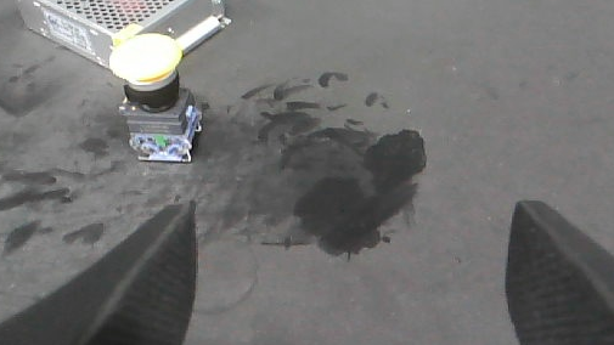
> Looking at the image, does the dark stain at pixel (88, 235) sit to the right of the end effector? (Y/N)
N
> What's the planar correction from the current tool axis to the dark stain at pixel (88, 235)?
left by 0.145m, down by 0.123m
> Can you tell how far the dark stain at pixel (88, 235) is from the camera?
0.339m
